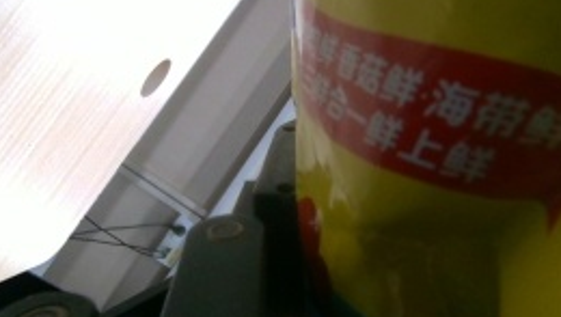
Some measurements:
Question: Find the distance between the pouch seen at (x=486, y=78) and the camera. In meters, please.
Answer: 0.046 m

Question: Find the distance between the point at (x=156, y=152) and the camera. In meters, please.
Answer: 1.414 m

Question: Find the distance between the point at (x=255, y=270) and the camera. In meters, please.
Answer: 0.069 m

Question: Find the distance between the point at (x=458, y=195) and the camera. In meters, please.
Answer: 0.053 m

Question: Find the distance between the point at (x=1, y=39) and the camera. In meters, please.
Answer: 0.268 m

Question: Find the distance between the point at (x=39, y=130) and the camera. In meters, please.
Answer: 0.364 m

